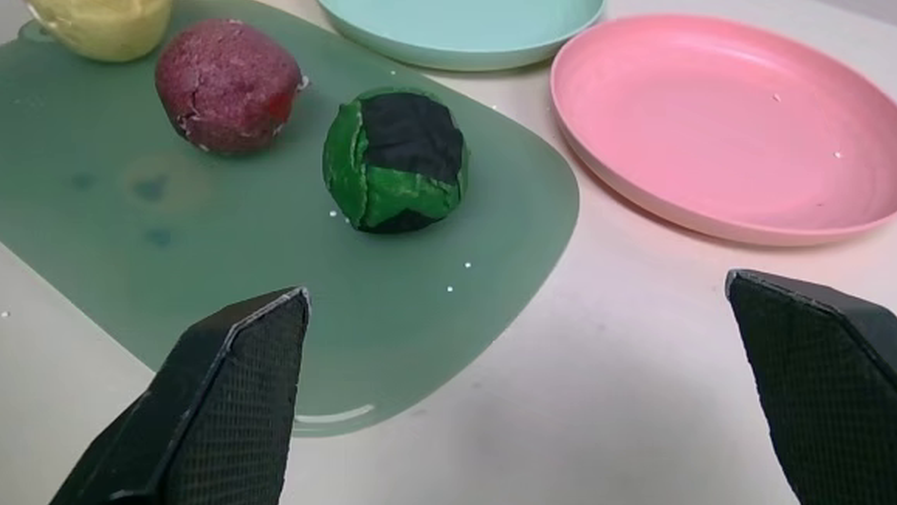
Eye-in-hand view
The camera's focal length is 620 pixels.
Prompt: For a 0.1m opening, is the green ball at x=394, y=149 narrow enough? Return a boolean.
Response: true

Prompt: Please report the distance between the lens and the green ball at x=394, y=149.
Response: Maybe 22.9cm.

